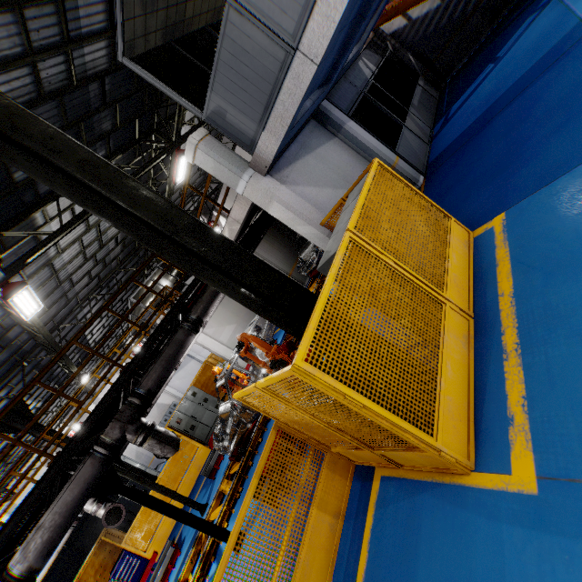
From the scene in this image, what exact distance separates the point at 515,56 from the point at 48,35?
1156 centimetres

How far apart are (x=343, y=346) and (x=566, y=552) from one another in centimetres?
218

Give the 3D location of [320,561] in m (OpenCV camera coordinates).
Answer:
(0.39, 3.57, 3.84)

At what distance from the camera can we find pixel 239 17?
437 centimetres

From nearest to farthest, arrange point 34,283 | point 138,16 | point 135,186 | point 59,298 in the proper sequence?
point 135,186 → point 138,16 → point 34,283 → point 59,298

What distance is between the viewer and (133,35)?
5.42 meters

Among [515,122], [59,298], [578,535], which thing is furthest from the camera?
[59,298]

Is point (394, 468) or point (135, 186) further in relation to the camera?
point (394, 468)

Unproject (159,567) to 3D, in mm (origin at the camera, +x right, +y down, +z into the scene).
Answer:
(-4209, 8869, 9320)

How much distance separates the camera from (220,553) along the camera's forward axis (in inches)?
271

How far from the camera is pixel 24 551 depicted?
185 inches

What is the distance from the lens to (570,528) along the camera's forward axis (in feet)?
7.18

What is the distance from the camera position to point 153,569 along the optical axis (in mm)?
9500

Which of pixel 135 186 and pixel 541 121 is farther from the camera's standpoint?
pixel 541 121

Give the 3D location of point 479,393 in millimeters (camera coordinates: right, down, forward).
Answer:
(2226, 1207, 3434)

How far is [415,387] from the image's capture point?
3.17 meters

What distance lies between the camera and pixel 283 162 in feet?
23.0

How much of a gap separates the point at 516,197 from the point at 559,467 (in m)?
4.09

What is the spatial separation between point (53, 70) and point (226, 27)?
16.6ft

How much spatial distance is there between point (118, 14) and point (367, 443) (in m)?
7.75

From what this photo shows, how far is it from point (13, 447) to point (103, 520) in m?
4.50

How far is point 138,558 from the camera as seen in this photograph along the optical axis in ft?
37.2

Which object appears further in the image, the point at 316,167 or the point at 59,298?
the point at 59,298
